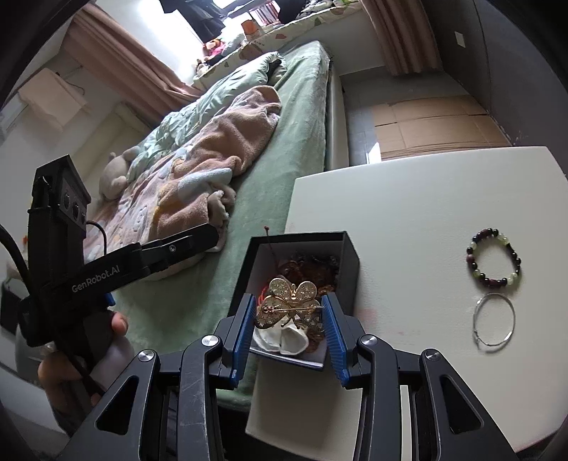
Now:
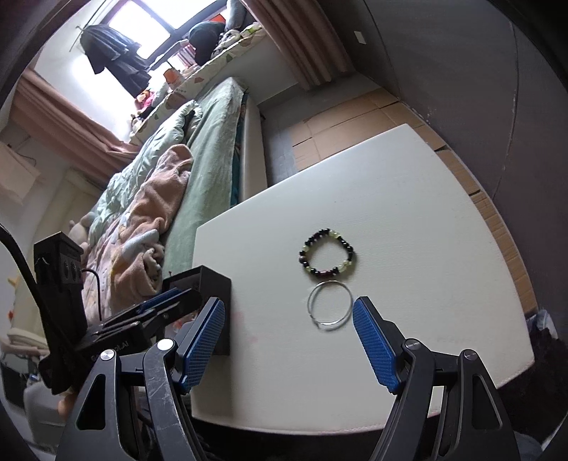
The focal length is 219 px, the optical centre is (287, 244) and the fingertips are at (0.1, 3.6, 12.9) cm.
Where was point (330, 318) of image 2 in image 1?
[493, 338]
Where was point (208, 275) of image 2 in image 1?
[347, 247]
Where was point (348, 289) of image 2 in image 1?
[513, 308]
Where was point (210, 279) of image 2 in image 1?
[347, 254]
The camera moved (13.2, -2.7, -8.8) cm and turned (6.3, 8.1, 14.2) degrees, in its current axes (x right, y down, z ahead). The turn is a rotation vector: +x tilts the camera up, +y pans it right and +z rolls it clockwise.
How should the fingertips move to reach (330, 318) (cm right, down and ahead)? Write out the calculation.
Same point in image 1: (493, 338)
Lens distortion: too large to triangulate
Estimated depth ~ 21.8 cm
Right of the camera ~ 4.5 cm
Down from the camera ~ 7.9 cm
Offset = (right, down, depth) - fingertips = (4.5, 7.9, 21.8) - (0.1, 3.6, 12.9) = (4.4, 4.3, 8.9) cm
Would closing now pinch that exact spot? no
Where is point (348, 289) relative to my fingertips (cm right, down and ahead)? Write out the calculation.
Same point in image 1: (513, 308)
Lens distortion: too large to triangulate
Estimated depth ~ 22.1 cm
Right of the camera ~ 6.5 cm
Down from the camera ~ 4.8 cm
Offset = (right, down, depth) - fingertips = (6.5, 4.8, 22.1) - (0.1, 3.6, 12.9) = (6.4, 1.2, 9.2) cm
Would closing now pinch that exact spot? no
